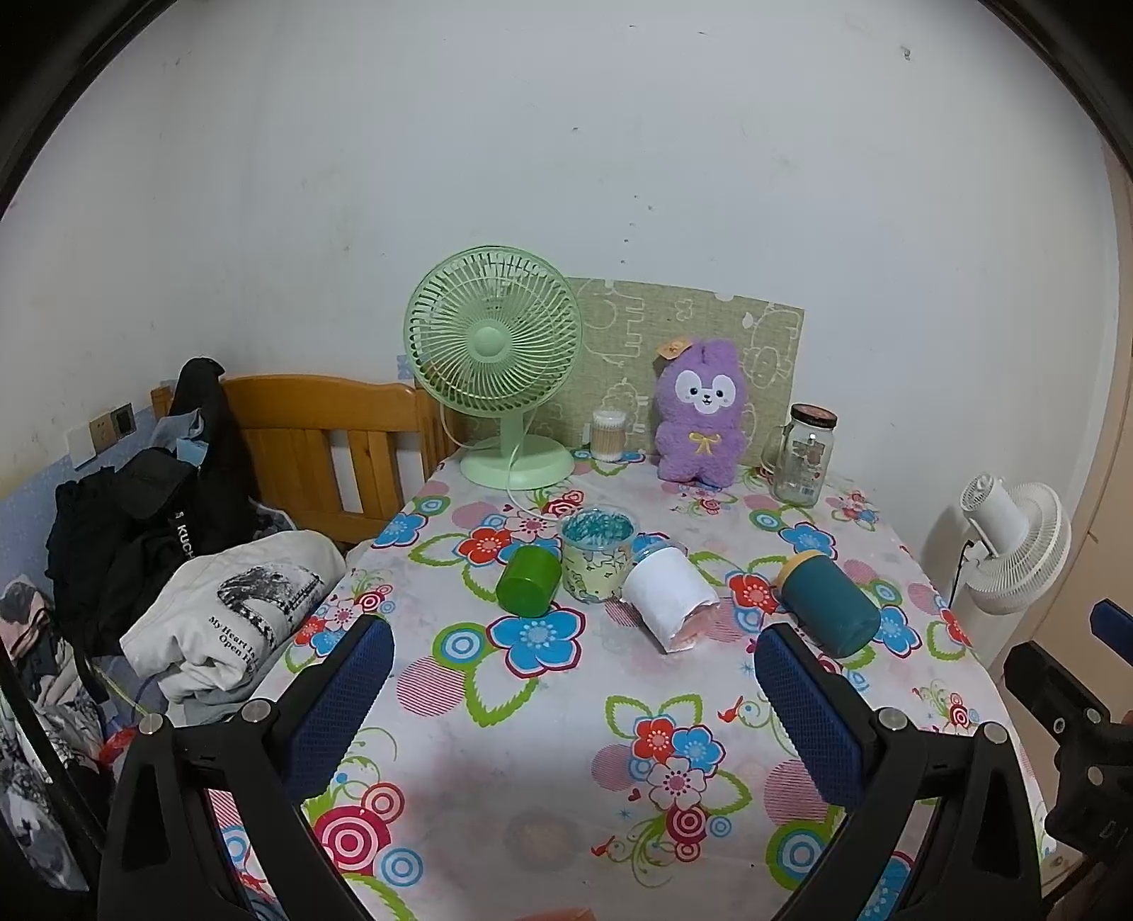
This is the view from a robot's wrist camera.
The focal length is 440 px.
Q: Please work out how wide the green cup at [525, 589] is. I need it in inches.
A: Approximately 1.9 in
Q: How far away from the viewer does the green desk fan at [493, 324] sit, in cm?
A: Approximately 46.5 cm
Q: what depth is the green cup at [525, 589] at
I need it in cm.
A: Approximately 37.6 cm
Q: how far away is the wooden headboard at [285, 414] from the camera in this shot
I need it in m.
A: Approximately 0.750 m
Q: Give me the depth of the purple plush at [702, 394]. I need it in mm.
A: Approximately 608 mm
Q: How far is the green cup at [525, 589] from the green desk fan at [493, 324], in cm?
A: Approximately 29.5 cm
